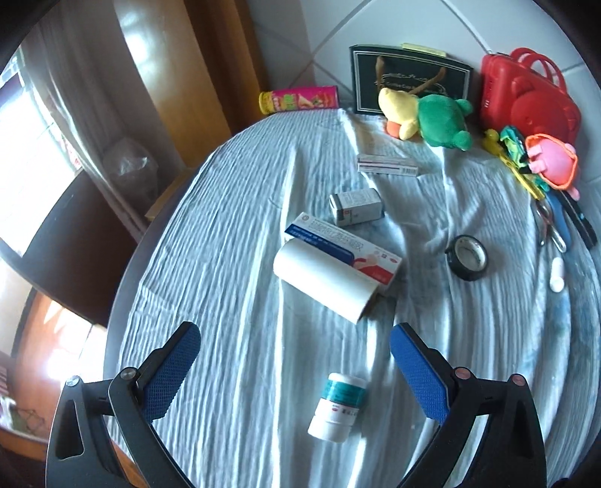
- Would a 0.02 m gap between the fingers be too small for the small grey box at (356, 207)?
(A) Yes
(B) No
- (A) Yes
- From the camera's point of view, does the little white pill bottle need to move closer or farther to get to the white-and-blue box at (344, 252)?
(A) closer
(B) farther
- (B) farther
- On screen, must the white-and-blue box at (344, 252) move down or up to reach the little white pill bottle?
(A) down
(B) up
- (A) down
